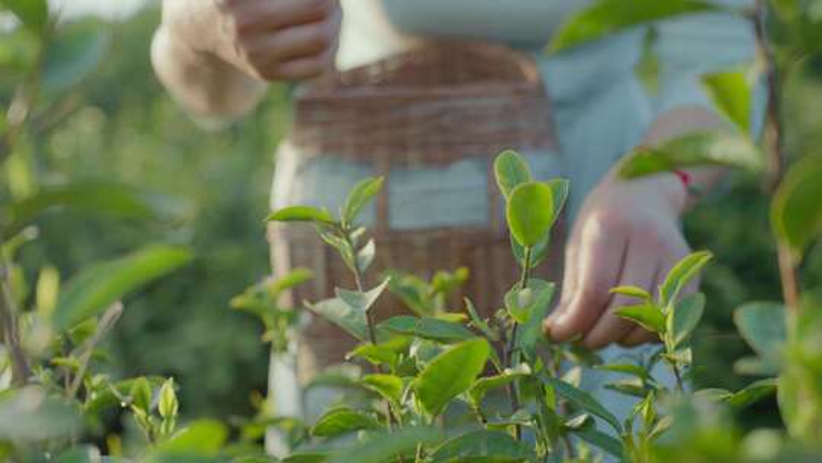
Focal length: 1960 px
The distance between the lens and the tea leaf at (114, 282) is 3 ft.
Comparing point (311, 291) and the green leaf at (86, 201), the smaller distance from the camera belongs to the green leaf at (86, 201).
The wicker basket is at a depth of 6 ft.
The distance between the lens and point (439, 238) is 6 ft.
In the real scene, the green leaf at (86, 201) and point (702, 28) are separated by 3 ft, point to point.
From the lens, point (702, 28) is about 6 ft away.
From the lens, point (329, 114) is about 6 ft away.
